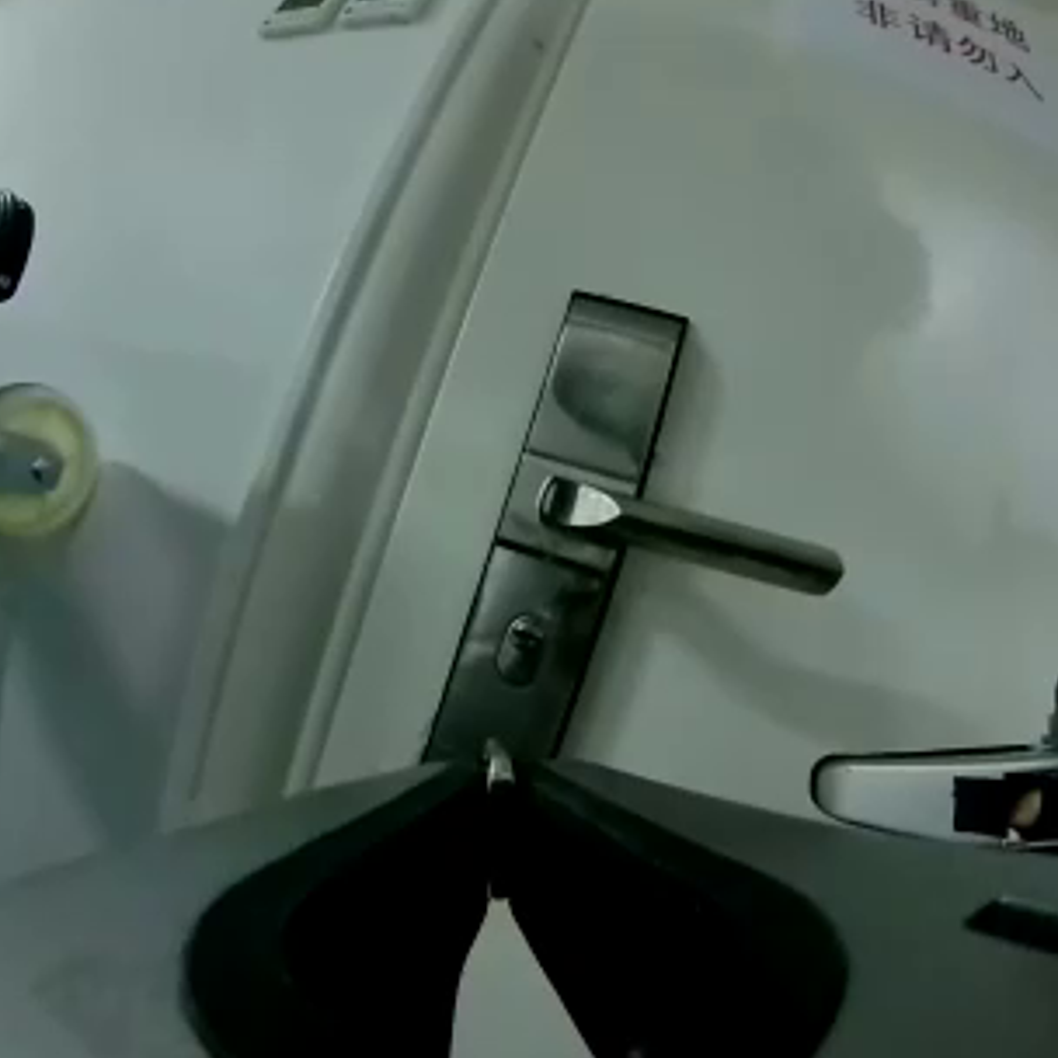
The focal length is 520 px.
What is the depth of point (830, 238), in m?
0.266
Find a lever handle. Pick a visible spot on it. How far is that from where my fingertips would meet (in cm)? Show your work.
Where the fingertips would meet: at (517, 748), depth ≈ 11.0 cm
Lever handle: at (569, 506), depth ≈ 22.0 cm
Ahead = object depth - fingertip depth = 22.0 - 11.0 = 11.0 cm
Right of the fingertips ≈ 2.9 cm
Down from the fingertips ≈ -5.4 cm
Distance = sqrt(ahead^2 + right^2 + down^2) = sqrt(11.0^2 + 2.9^2 + (-5.4)^2) = 12.6 cm
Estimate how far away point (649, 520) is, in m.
0.209
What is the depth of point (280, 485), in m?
0.328
